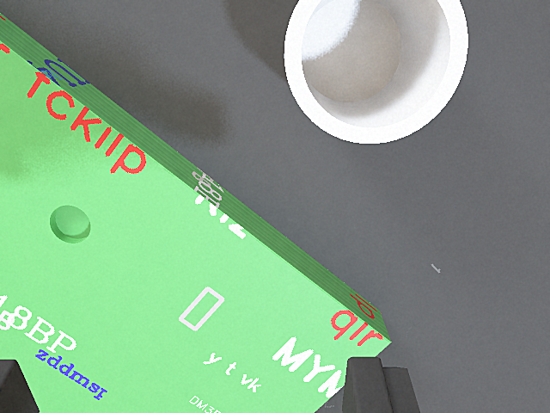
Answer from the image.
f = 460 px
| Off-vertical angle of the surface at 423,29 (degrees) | 1 |
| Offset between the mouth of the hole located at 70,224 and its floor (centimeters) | 0.4 |
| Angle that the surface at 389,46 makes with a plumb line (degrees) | 90 |
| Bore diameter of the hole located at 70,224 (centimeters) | 1.4 |
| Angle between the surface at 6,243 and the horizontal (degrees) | 0 |
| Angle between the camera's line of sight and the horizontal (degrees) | 71 |
